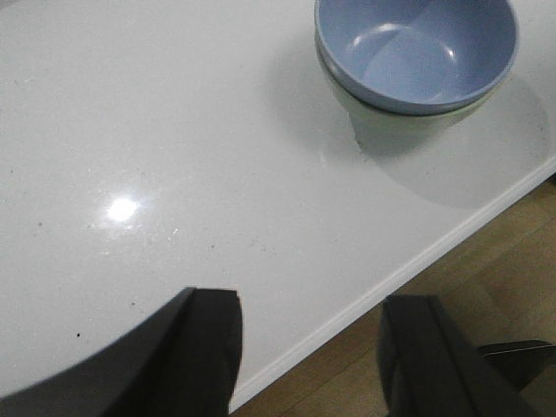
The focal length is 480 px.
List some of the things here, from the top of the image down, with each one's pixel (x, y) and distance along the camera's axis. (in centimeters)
blue bowl: [408, 57]; 36.9 cm
light green bowl: [365, 113]; 31.2 cm

